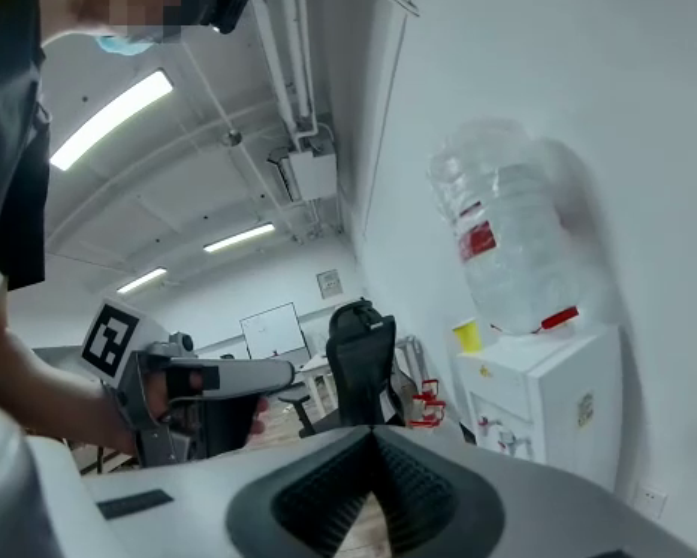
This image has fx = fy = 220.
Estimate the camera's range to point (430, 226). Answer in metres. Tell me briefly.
About 1.16 metres.
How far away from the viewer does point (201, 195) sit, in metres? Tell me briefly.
Estimated at 3.10 metres.
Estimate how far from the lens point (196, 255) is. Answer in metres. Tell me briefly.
4.25 metres or so.
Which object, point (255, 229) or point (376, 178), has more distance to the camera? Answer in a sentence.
I'd go with point (255, 229).
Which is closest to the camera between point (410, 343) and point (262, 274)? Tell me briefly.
Point (410, 343), it seems.
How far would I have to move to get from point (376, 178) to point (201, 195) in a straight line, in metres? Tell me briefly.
Roughly 2.73 metres in a straight line.
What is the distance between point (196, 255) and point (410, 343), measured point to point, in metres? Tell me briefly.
Straight line: 4.47 metres.
